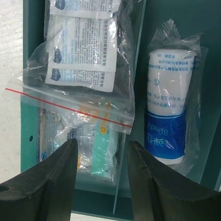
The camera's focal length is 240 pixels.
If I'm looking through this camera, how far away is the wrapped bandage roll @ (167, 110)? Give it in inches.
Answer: Estimated at 6.5 inches.
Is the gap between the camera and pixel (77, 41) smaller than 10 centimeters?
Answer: no
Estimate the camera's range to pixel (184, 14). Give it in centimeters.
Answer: 17.3 centimeters or so.
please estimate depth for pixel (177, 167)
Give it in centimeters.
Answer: Close to 17.9 centimeters.
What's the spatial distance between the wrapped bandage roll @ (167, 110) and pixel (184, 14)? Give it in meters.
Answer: 0.070 meters or so.
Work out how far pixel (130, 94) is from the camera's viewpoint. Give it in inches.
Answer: 6.6 inches or so.
